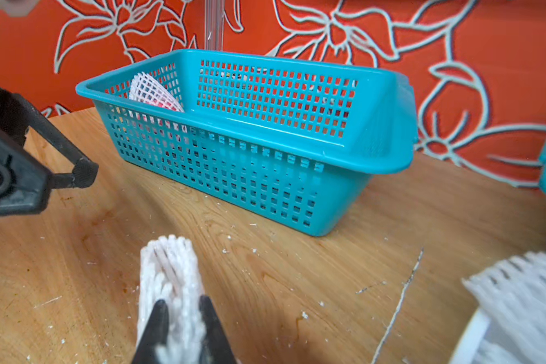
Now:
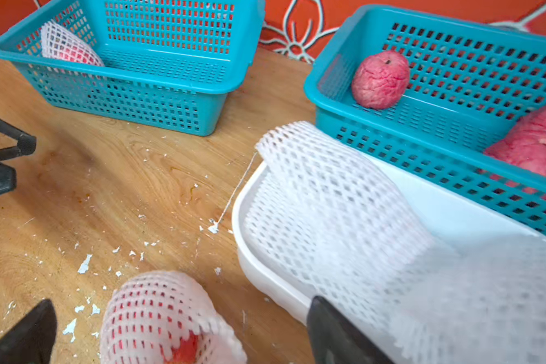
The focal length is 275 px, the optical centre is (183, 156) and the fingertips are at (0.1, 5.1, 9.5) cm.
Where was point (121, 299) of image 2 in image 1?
out of view
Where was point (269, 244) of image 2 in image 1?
out of view
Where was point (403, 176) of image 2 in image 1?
out of view
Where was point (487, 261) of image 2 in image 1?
out of view
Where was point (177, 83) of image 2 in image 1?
[298, 148]
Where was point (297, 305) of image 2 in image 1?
out of view
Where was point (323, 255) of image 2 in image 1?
out of view
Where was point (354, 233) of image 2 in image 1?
out of view
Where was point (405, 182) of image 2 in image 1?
out of view
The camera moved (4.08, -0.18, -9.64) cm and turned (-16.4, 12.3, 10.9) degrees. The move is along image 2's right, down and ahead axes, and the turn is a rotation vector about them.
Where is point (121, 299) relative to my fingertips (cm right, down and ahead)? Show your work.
In image 1: out of view, so can't triangulate
Depth by eye: about 16.4 cm
Right of the camera: about -3.7 cm
Down from the camera: about 8.0 cm
Offset = (right, down, depth) - fingertips = (-3.7, 8.0, 16.4) - (0.1, 5.1, 9.5) = (-3.8, 2.9, 6.9) cm
Between the fingers? no
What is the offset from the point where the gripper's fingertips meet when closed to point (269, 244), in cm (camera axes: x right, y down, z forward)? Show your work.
In image 1: out of view, so can't triangulate
Depth by eye: about 24.0 cm
Right of the camera: about 7.5 cm
Down from the camera: about 7.2 cm
Offset = (right, down, depth) - fingertips = (7.5, 7.2, 24.0) - (0.1, 5.1, 9.5) = (7.4, 2.1, 14.5) cm
Between the fingers? no
